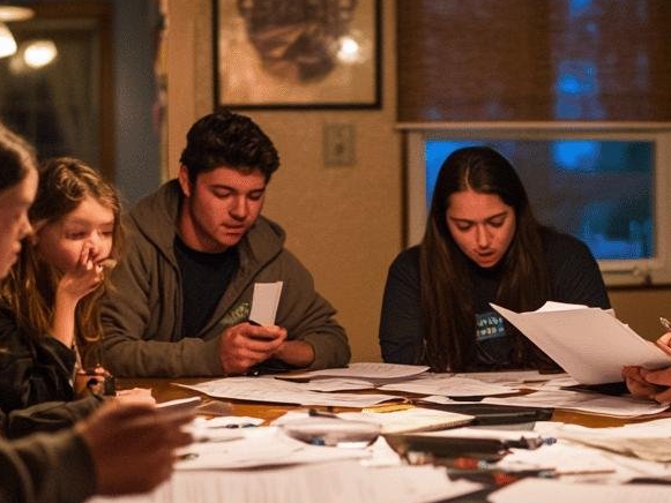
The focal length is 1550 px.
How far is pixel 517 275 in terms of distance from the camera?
3.62 metres

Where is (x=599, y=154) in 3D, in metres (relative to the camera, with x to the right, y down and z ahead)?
(0.90, -0.33, 5.25)

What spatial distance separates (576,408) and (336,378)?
2.10 ft

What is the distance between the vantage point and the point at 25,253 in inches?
116

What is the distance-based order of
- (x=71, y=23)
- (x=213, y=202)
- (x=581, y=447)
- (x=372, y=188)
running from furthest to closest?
(x=71, y=23)
(x=372, y=188)
(x=213, y=202)
(x=581, y=447)

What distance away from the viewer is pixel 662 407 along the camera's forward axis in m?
2.61

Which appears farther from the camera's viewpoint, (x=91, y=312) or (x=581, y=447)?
(x=91, y=312)

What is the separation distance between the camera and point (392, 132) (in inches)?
202

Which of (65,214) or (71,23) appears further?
(71,23)

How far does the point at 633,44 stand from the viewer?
5.20 meters

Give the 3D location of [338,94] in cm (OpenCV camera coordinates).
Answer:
(1, -52, 510)

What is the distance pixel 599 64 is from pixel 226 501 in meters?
3.73

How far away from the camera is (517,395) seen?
2805 mm

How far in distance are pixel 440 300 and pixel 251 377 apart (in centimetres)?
66

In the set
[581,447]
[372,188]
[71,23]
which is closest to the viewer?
[581,447]

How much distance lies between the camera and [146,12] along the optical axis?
990 centimetres

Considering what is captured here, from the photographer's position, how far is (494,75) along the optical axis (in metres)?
5.19

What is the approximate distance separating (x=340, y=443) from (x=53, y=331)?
100 centimetres

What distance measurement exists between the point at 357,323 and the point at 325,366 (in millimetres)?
1776

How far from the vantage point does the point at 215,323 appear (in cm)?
359

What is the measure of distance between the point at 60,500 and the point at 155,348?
5.87 feet

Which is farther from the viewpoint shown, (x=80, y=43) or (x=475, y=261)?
(x=80, y=43)

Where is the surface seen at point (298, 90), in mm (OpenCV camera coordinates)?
(-120, -527, 5084)
